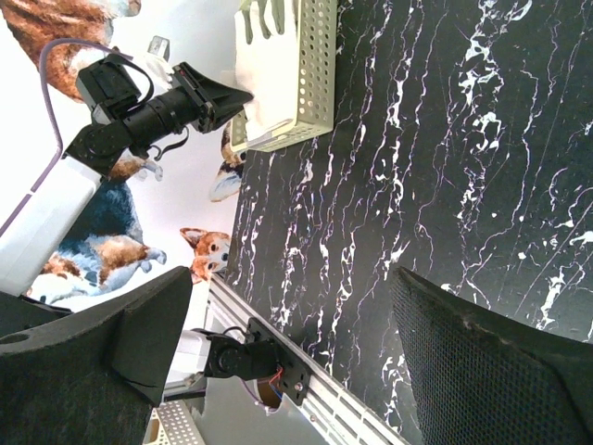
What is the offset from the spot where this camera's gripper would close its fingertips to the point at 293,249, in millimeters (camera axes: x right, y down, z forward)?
(-4, 22, 499)

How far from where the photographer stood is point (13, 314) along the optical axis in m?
0.399

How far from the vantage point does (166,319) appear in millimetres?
120

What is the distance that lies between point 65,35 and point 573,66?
2.427 ft

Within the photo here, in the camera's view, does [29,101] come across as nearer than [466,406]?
No

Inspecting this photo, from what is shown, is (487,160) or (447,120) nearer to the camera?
(487,160)

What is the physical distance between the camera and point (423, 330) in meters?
0.111

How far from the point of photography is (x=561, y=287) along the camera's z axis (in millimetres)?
322

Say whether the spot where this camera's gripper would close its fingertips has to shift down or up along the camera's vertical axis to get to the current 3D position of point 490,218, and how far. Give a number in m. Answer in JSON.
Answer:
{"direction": "up", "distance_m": 0.028}

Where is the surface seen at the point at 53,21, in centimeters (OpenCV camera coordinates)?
(-41.3, -34.7, 60.9)

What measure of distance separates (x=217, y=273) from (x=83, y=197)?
45.8 centimetres

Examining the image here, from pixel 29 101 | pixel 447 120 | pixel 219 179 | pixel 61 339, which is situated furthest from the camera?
pixel 219 179

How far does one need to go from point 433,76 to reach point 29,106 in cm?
65.2

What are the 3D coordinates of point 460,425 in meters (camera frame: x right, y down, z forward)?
(0.040, 0.049, 0.087)

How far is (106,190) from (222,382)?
0.488 metres

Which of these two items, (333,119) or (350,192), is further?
(333,119)

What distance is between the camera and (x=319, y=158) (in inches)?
23.86

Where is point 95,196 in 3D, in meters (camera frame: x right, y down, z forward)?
(-0.397, -0.060, 0.712)

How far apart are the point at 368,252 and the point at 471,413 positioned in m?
0.429

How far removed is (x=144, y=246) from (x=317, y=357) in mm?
455

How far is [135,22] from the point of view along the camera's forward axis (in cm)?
67.8

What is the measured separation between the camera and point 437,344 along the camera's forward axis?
3.98 inches

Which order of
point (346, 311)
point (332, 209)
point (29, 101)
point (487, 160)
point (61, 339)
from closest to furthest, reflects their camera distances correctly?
point (61, 339) → point (487, 160) → point (346, 311) → point (332, 209) → point (29, 101)

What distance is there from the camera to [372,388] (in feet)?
1.594

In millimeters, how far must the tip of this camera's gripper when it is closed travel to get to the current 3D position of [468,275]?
308

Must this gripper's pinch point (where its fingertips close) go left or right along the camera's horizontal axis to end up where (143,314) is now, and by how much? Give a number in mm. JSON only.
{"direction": "left", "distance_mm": 41}

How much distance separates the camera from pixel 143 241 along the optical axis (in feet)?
2.587
